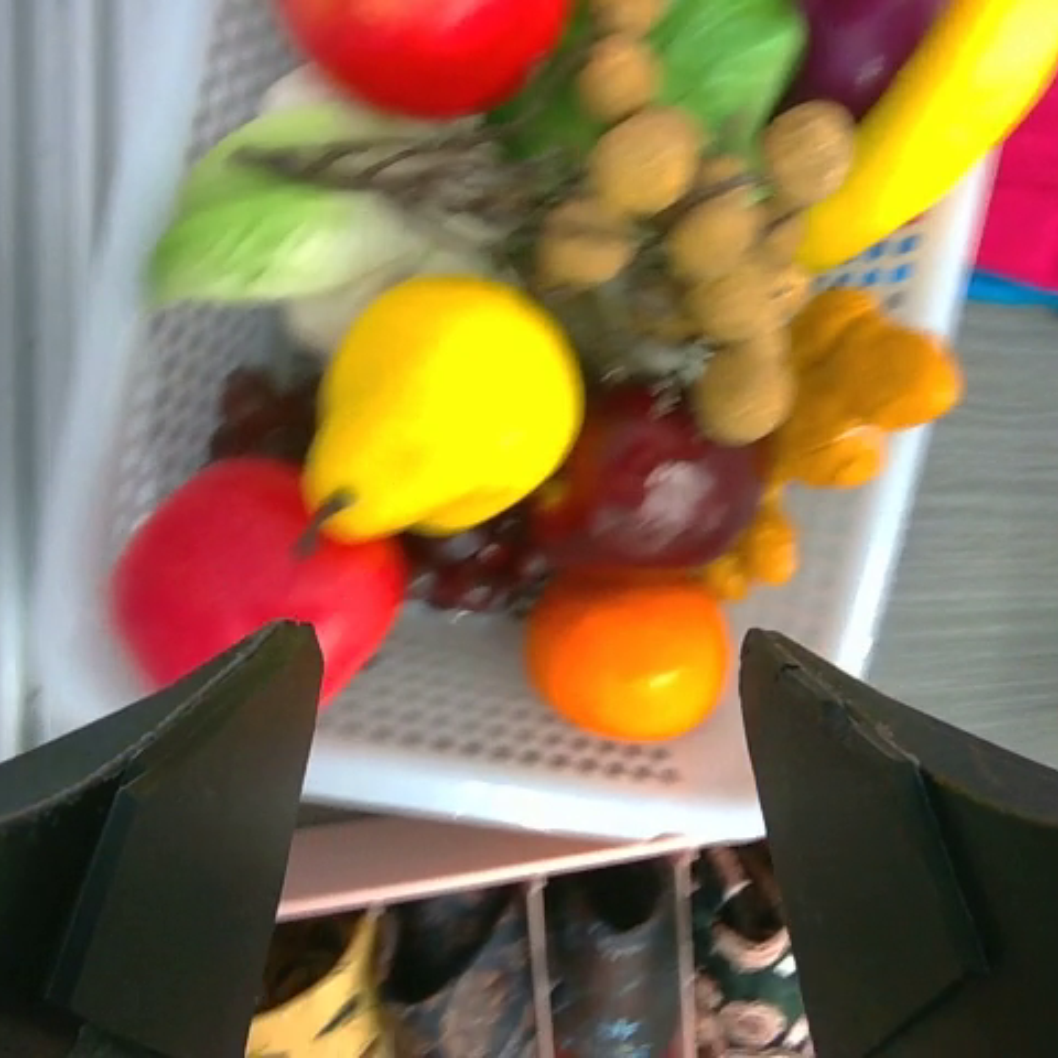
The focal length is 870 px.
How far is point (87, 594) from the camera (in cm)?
24.8
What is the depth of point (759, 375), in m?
0.25
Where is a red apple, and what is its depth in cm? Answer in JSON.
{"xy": [239, 578], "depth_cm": 22.2}
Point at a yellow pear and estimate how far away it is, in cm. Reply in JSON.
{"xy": [446, 397], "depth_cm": 21.6}
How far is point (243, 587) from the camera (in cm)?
22.2
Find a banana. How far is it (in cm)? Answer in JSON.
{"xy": [942, 113], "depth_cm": 26.1}
